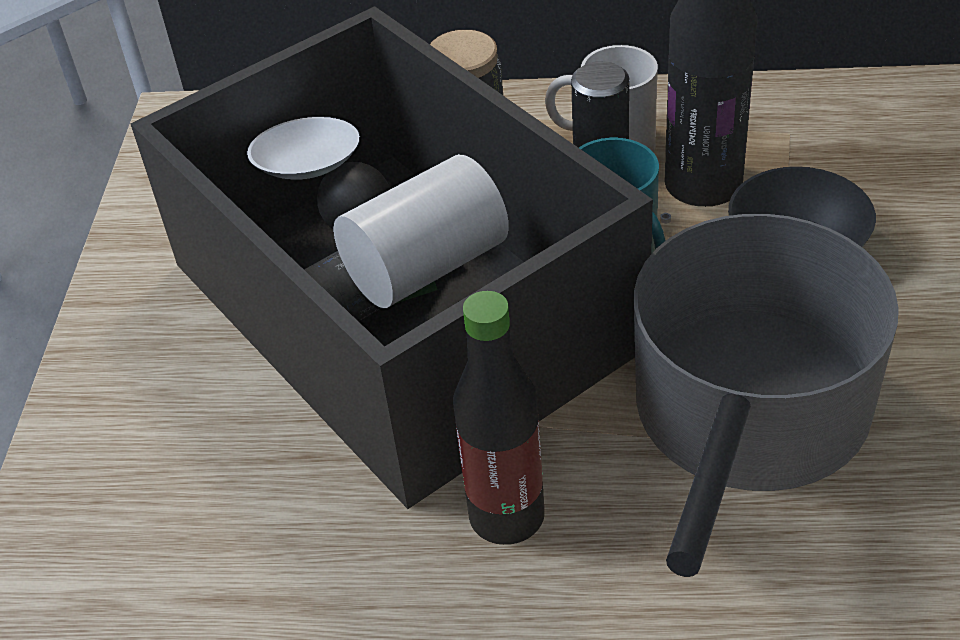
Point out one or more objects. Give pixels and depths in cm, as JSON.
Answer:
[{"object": "bottle", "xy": [498, 428], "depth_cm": 91.3}, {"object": "ball", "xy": [348, 189], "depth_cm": 115.3}]

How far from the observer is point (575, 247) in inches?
39.02

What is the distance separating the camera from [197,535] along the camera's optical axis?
1041mm

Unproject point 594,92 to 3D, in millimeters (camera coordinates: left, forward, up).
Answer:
(-103, 1185, 205)

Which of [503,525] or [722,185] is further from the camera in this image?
[722,185]

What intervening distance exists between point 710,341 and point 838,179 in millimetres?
214

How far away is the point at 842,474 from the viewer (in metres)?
1.03

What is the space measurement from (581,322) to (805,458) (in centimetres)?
20.3

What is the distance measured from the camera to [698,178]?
124.1cm

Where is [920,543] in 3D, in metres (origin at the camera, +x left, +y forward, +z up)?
(-0.330, 0.986, -0.168)

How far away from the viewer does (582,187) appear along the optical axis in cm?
107.2

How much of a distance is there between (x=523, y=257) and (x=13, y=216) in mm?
1609

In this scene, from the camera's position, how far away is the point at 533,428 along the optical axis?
36.87 inches

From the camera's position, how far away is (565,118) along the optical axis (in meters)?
1.38

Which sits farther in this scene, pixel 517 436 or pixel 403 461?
pixel 403 461

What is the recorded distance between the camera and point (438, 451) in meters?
1.02

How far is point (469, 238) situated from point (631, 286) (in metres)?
0.14
